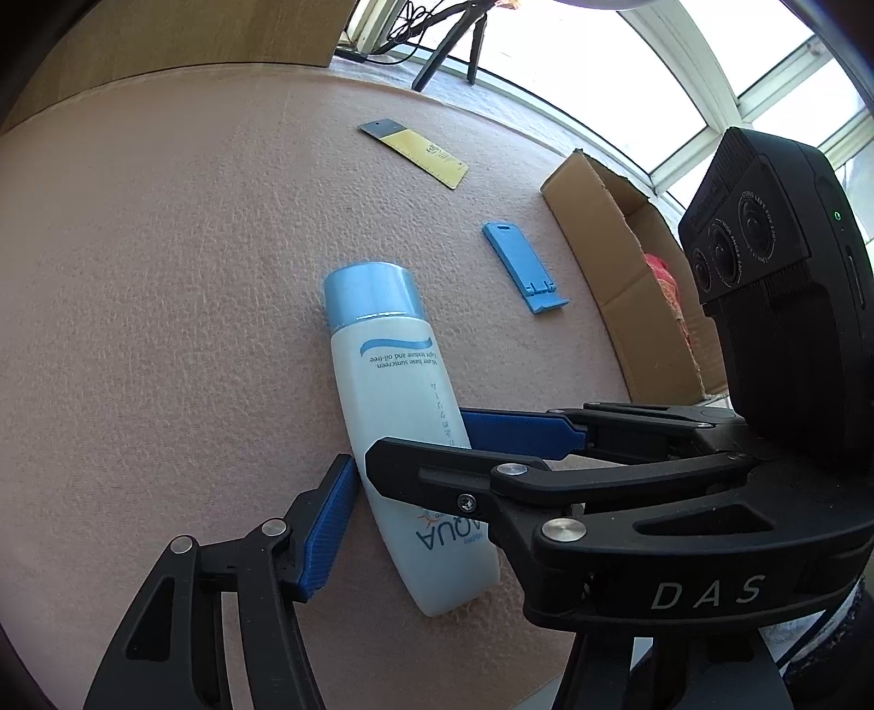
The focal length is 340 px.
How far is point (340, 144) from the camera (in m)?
0.198
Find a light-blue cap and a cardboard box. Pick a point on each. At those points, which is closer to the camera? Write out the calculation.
Light-blue cap: pixel (371, 289), depth ≈ 12.7 cm
Cardboard box: pixel (608, 220), depth ≈ 23.3 cm
Compare the depths: 12.7 < 23.3
Closer to the camera: light-blue cap
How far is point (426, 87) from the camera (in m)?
0.322
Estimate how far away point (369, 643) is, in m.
0.099
